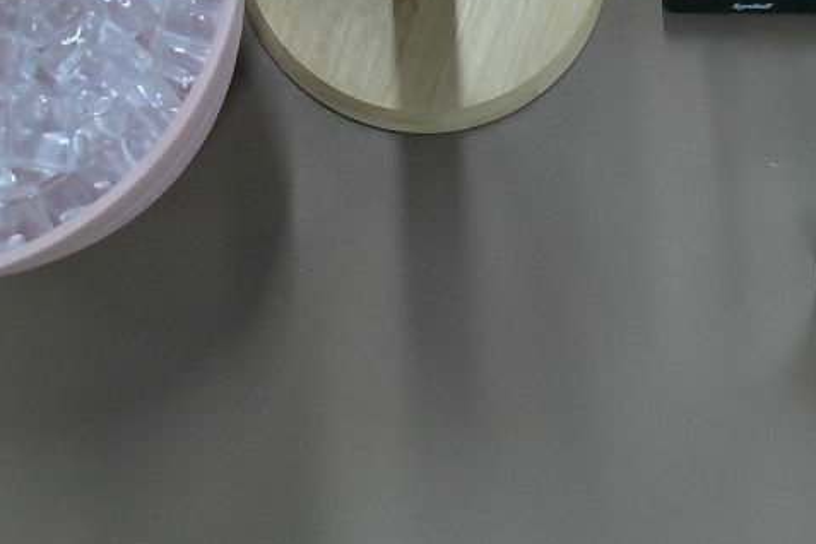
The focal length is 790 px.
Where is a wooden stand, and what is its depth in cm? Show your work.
Location: (414, 24)
Endpoints: (255, 26), (592, 26)
Size in the image = 592 − 255 = 337 px
True size ≈ 13.5 cm
Distance from the camera = focal length × true size ÷ size in the image = 790 × 13.5 ÷ 337 = 31.6 cm
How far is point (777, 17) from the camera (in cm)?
33.1
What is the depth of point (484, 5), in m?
0.32
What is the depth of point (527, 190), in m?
0.32
